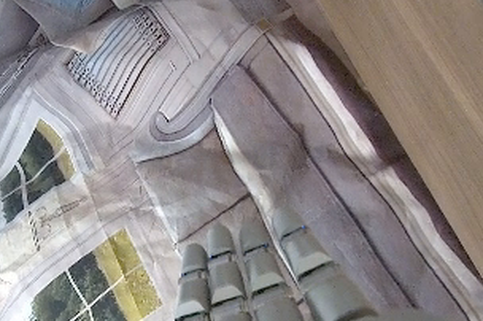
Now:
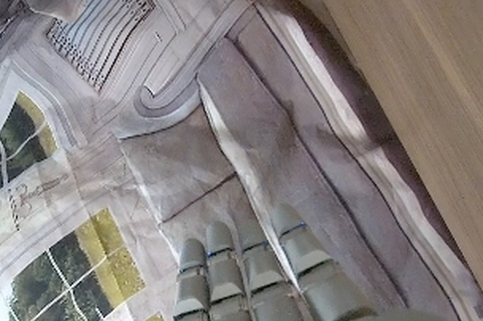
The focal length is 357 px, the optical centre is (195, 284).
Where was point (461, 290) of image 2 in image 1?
[477, 305]
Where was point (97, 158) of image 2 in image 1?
[115, 180]
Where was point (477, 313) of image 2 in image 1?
out of view
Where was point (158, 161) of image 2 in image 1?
[173, 183]
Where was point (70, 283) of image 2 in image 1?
[89, 302]
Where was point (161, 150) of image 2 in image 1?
[176, 172]
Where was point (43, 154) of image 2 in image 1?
[62, 178]
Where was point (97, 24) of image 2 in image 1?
[115, 55]
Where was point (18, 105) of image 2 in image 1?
[38, 132]
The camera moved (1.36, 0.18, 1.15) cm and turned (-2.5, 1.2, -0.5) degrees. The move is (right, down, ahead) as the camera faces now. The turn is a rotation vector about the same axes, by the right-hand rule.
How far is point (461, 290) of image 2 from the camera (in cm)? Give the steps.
In image 1: (477, 305)
Lens distortion: small
Without the rotation = (477, 305) rotated by (2.5, -1.2, 0.5) degrees = (464, 292)
Parallax in x = 464 − 461 = 3 px, too small to triangulate
Depth ≈ 45.8 cm
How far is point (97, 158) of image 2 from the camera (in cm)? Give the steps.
In image 1: (115, 180)
Lens distortion: small, but non-square pixels can throw off triangulation
Depth ≈ 64.9 cm
